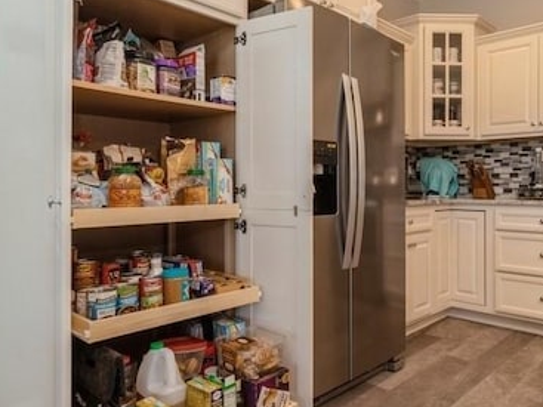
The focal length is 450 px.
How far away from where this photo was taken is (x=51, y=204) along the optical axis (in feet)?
4.43

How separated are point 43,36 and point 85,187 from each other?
47cm

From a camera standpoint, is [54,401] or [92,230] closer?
[54,401]

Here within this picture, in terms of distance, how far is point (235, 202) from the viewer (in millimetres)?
2045

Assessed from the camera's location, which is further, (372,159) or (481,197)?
(481,197)

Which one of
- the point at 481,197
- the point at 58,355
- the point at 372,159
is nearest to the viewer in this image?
the point at 58,355

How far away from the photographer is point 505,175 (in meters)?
3.53

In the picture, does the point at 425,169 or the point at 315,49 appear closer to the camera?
the point at 315,49

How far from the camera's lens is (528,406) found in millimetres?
1950

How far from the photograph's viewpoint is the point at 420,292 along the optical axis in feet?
9.63

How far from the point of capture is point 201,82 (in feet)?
6.46

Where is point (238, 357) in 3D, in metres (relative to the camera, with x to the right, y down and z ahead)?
(-0.12, 0.60, 1.75)

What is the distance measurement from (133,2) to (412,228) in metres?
2.01

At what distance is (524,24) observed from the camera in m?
3.44

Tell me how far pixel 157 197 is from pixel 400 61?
1.49 metres

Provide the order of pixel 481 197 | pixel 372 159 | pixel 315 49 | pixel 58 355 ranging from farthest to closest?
pixel 481 197 > pixel 372 159 > pixel 315 49 > pixel 58 355

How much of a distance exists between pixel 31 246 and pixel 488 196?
3.21m

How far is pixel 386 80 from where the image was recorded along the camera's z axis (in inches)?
89.6

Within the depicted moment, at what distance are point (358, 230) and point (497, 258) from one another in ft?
5.24

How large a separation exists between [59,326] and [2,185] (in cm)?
76

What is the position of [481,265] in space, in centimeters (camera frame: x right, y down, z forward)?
(154, 45, 312)

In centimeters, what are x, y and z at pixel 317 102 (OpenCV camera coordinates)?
(20, -42, 186)

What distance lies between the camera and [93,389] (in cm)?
154
